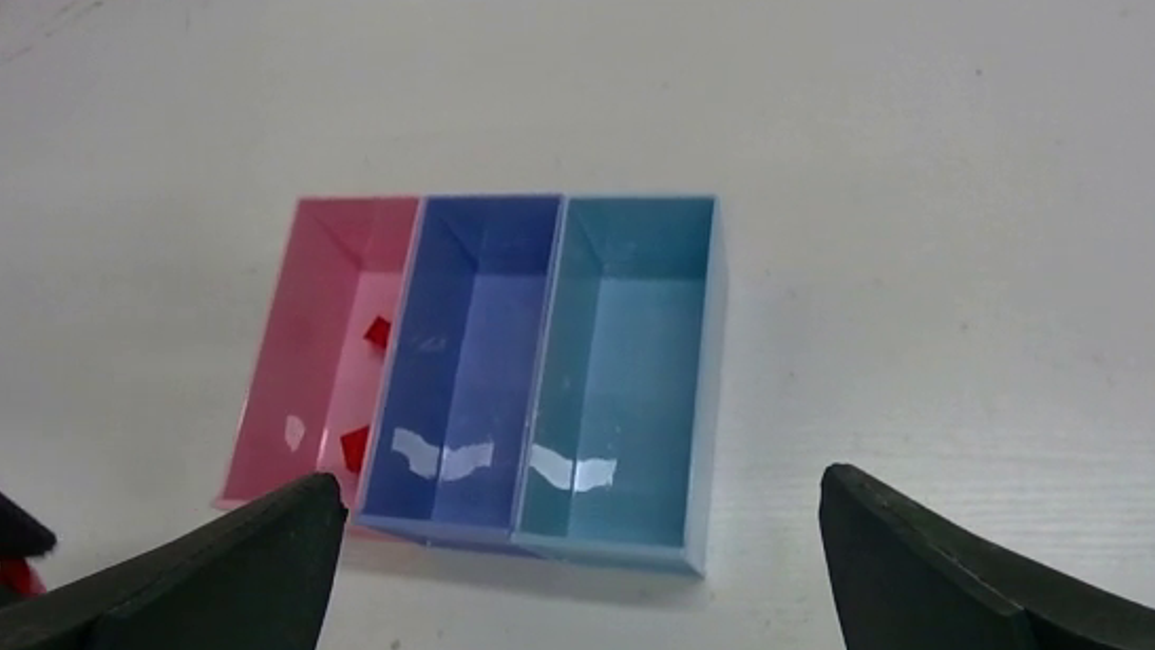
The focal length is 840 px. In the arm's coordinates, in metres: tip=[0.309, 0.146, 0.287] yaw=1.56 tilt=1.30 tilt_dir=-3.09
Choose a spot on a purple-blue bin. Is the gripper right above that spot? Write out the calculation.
Purple-blue bin: pixel (482, 311)
Where the gripper would land: (729, 644)
Gap right in the picture ≈ -0.123 m
Gap up in the picture ≈ 0.182 m
Picture right, in the arm's axes = (cos(yaw), sin(yaw)) = (cos(1.56), sin(1.56)) = (0.011, 1.000)
Picture up, in the arm's axes = (-sin(yaw), cos(yaw)) = (-1.000, 0.011)
Move = gap right × picture right + gap up × picture up = -0.123 × (0.011, 1.000) + 0.182 × (-1.000, 0.011) = (-0.183, -0.121) m
New position = tip + move = (0.309, 0.146) + (-0.183, -0.121) = (0.126, 0.025) m
Distance to move = √((-0.183)² + (-0.121)²) = 0.219 m
Lined up (within 0.02 m)? 0.219 ≥ 0.02, so no
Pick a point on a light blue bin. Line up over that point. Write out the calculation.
Light blue bin: pixel (645, 319)
Where the gripper would land: (729, 644)
Gap right in the picture ≈ -0.032 m
Gap up in the picture ≈ 0.166 m
Picture right, in the arm's axes = (cos(yaw), sin(yaw)) = (cos(1.56), sin(1.56)) = (0.011, 1.000)
Picture up, in the arm's axes = (-sin(yaw), cos(yaw)) = (-1.000, 0.011)
Move = gap right × picture right + gap up × picture up = -0.032 × (0.011, 1.000) + 0.166 × (-1.000, 0.011) = (-0.166, -0.030) m
New position = tip + move = (0.309, 0.146) + (-0.166, -0.030) = (0.143, 0.116) m
Distance to move = √((-0.166)² + (-0.030)²) = 0.169 m
Lined up before the move (within 0.02 m)? 0.169 ≥ 0.02, so no
